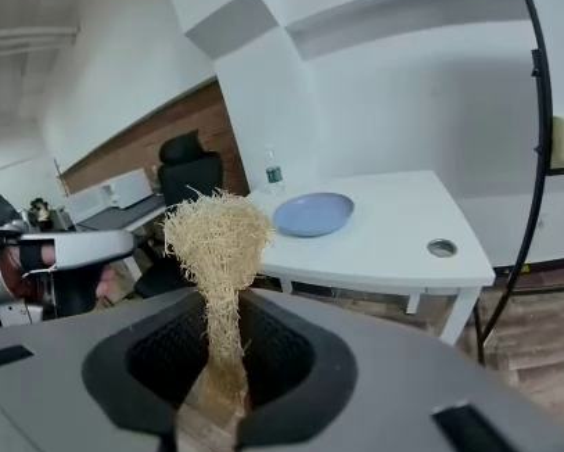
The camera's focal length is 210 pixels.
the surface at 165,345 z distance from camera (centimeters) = 6.8
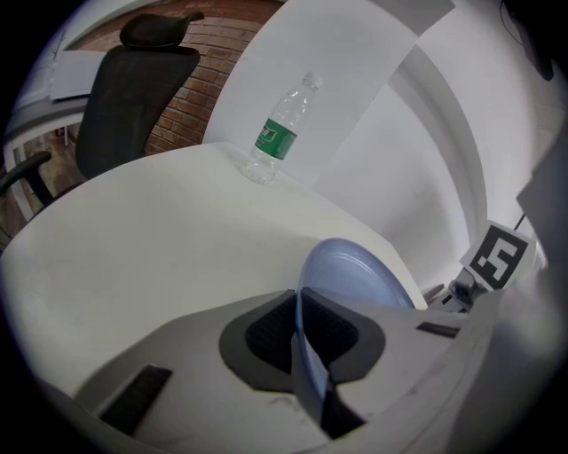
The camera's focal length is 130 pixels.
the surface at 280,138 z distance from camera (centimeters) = 21.6
